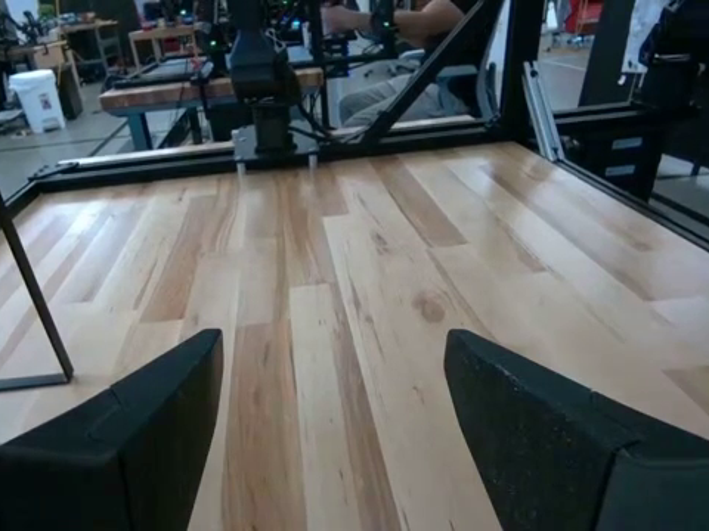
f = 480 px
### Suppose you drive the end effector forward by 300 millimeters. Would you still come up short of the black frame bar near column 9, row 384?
No

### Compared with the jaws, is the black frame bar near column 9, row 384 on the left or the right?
My answer: left.

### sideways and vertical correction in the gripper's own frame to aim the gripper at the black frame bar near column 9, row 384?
You'd move 219 millimeters left and 140 millimeters down.

